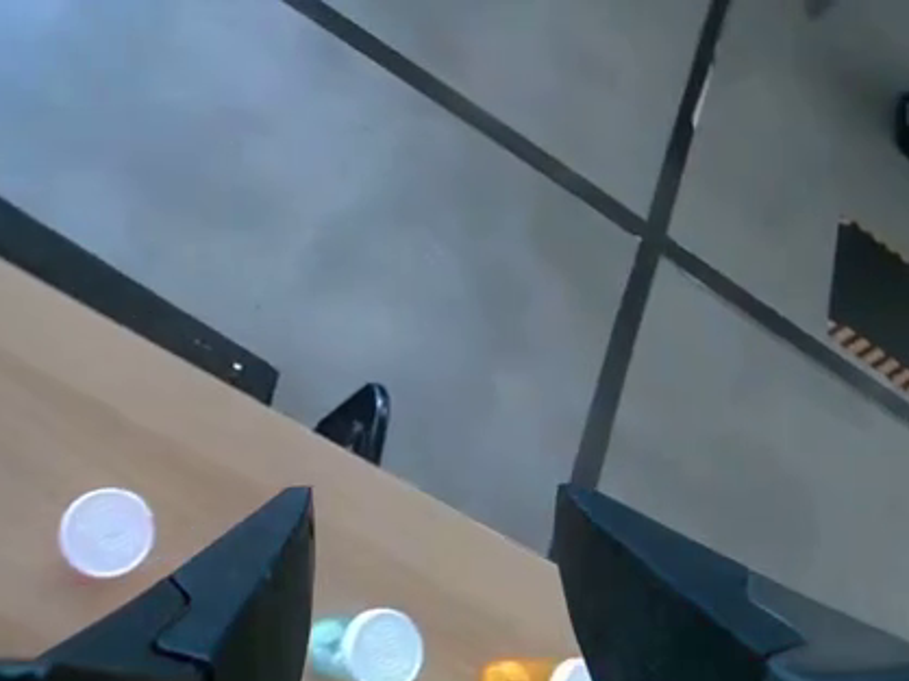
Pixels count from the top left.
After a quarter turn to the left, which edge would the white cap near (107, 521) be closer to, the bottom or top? bottom
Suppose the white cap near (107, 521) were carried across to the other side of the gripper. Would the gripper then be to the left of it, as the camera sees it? yes
